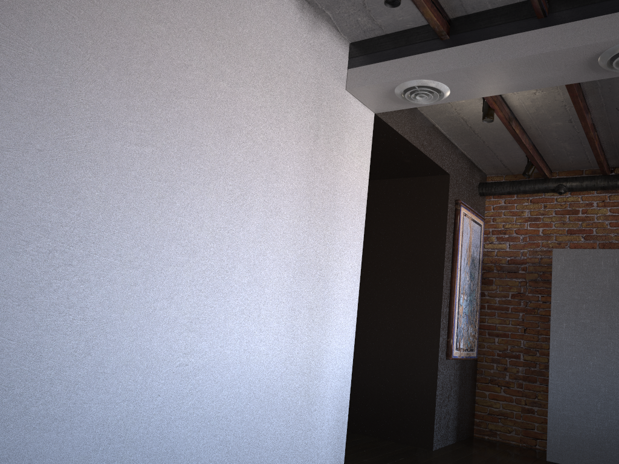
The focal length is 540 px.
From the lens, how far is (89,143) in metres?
1.89

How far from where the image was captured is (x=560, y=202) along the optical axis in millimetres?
5379

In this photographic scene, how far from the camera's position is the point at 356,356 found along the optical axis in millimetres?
5079

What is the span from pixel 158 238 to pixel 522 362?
4.33 metres

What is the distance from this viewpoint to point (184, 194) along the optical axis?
7.41 feet

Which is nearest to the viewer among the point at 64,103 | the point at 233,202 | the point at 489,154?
the point at 64,103

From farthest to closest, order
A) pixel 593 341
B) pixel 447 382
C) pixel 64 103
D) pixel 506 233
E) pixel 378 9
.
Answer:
pixel 506 233, pixel 447 382, pixel 593 341, pixel 378 9, pixel 64 103

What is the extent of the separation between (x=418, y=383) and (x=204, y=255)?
3.00 m

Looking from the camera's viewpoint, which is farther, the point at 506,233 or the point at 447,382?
the point at 506,233

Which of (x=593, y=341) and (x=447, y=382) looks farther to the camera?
(x=447, y=382)

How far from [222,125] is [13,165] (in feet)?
3.21

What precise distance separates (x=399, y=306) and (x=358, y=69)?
2.38m

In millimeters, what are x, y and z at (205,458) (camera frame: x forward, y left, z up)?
(2347, 457, -979)

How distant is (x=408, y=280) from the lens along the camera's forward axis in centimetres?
493

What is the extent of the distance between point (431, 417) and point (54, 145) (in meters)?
3.84

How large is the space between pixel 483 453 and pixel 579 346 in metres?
1.22

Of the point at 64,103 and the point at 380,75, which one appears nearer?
the point at 64,103

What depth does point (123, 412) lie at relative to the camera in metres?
2.00

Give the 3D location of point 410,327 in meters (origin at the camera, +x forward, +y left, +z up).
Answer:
(4.83, -0.91, -0.83)

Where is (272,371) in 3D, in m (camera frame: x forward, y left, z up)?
(2.74, 0.19, -0.70)

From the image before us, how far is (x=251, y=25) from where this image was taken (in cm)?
262

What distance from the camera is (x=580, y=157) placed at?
5.02 metres

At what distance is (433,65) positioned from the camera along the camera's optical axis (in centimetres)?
304
